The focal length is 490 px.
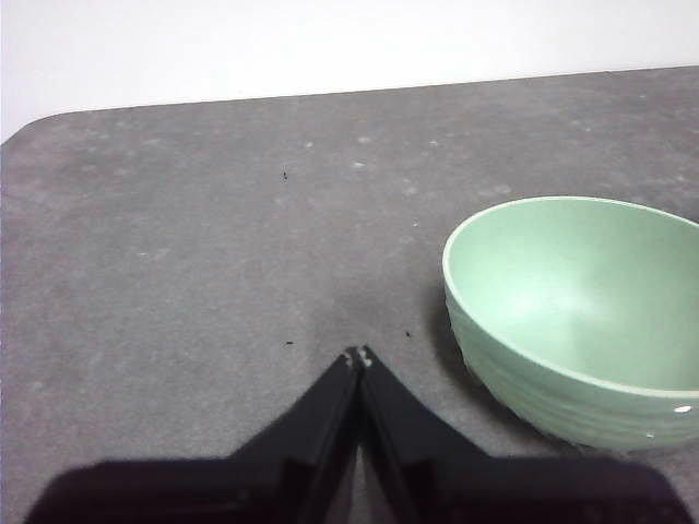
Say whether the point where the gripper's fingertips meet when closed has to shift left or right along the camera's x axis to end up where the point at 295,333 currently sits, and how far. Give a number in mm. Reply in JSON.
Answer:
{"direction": "left", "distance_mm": 39}

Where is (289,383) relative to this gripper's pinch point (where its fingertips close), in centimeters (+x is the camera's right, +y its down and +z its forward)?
(-3.8, 4.0, 14.3)

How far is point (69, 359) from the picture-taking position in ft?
0.97

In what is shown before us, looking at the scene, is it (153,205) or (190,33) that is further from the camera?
(190,33)

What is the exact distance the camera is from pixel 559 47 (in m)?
0.76

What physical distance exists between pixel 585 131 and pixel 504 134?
9.3cm

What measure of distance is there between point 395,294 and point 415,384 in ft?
0.26

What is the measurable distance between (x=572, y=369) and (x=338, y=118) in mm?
464

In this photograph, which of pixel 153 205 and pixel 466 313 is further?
pixel 153 205

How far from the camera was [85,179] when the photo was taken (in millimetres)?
506

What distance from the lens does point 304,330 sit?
0.31 metres

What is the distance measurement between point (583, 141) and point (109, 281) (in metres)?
0.49

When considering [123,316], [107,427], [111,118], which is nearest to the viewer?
[107,427]

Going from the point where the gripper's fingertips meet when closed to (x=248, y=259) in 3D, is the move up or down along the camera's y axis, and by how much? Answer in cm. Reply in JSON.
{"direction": "up", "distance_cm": 3.0}

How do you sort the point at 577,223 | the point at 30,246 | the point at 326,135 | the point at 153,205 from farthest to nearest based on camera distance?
1. the point at 326,135
2. the point at 153,205
3. the point at 30,246
4. the point at 577,223

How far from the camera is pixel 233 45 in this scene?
69.0cm

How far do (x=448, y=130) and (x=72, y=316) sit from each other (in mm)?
442

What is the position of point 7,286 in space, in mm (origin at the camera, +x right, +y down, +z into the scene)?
(-252, 17, 357)

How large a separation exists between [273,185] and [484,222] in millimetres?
264

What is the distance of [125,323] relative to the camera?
320 millimetres

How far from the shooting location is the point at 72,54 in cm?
66.5

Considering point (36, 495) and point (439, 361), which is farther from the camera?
point (439, 361)

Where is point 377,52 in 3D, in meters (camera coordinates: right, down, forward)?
(0.028, -0.306, 0.724)

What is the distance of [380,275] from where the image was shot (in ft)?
1.17

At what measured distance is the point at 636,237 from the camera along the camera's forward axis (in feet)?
0.92

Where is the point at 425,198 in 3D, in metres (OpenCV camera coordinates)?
(0.061, -0.059, 0.451)

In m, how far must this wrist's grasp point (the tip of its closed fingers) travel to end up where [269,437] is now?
0.05
